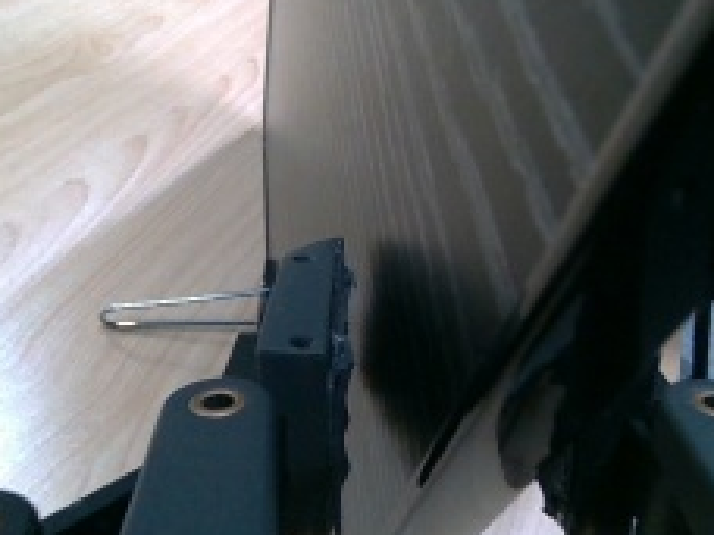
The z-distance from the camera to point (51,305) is 277mm.
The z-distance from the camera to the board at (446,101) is 82mm.
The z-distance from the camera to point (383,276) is 113mm.
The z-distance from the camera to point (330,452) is 86mm.
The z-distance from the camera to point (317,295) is 97mm.
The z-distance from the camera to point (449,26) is 83mm.
